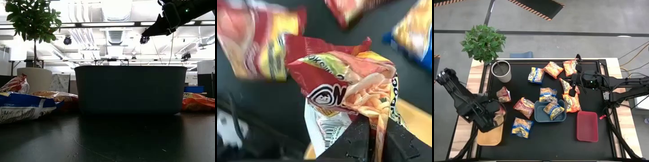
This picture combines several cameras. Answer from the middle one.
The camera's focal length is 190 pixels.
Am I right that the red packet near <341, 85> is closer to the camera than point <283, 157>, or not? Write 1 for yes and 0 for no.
1
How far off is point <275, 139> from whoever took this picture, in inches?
12.0 inches
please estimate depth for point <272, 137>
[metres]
0.306 metres
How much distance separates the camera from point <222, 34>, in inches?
9.4 inches
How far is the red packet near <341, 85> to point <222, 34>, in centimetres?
19.8 centimetres
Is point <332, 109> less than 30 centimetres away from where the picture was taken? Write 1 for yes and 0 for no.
1
